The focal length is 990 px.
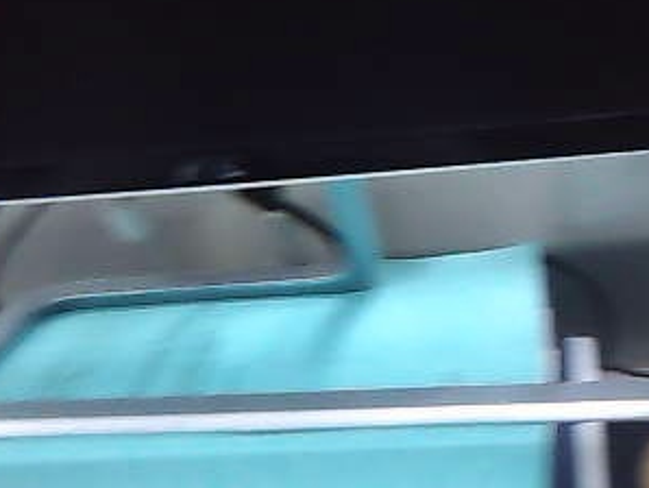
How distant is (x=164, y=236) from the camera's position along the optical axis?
555 millimetres

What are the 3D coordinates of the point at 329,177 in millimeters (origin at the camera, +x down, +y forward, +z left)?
(-26, 389, -2)

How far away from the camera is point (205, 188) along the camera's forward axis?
39.8 centimetres

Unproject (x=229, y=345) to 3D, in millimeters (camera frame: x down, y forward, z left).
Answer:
(46, 448, 43)

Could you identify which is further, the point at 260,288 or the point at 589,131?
the point at 260,288

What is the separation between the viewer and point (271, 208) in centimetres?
51.3

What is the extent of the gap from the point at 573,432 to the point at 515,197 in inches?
6.81

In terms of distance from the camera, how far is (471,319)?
0.44 metres

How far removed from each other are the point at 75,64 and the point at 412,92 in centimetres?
12.7

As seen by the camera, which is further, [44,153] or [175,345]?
[175,345]

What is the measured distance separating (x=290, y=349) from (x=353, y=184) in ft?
0.26

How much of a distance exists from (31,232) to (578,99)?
13.49 inches

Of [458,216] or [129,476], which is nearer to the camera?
[129,476]

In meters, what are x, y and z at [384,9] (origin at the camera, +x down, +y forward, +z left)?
(-0.082, 0.360, -0.021)

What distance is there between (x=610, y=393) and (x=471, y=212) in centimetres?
22.4

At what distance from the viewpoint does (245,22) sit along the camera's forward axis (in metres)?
0.37

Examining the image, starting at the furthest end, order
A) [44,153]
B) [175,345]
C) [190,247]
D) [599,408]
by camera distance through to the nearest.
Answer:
1. [190,247]
2. [175,345]
3. [44,153]
4. [599,408]

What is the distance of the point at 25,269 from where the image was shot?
59.1 cm

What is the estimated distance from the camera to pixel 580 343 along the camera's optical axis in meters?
0.50

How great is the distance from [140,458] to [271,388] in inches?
2.39

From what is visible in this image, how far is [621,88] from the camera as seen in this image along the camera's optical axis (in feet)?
1.18

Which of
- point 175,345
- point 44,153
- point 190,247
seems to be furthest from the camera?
point 190,247

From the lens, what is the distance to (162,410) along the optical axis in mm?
390
